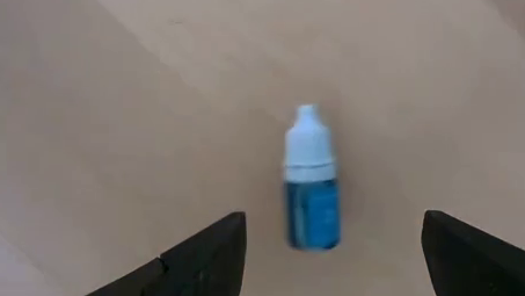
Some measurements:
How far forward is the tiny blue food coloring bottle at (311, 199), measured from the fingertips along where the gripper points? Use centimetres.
2.0
